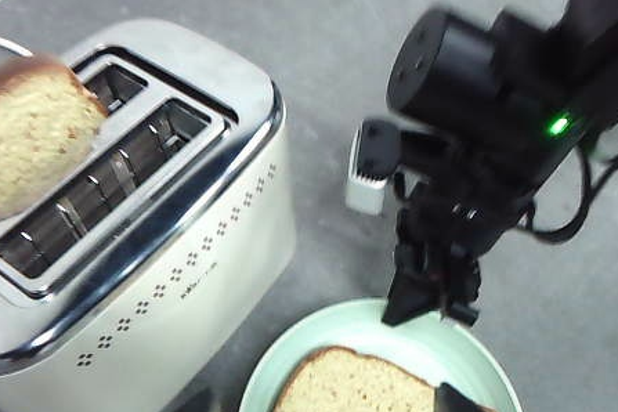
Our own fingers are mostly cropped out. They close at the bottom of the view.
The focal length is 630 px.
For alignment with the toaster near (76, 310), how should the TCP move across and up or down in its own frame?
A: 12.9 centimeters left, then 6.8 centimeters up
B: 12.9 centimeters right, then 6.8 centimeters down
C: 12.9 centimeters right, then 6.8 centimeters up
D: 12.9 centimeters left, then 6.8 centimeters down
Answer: D
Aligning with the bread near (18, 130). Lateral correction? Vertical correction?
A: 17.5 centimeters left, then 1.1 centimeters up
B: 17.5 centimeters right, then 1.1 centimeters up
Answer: A
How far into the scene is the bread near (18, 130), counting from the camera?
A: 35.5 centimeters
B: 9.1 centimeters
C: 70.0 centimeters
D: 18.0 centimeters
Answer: A
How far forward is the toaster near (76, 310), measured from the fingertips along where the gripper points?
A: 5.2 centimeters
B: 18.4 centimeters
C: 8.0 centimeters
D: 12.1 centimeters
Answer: B
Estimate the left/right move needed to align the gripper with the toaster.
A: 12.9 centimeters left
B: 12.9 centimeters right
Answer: A
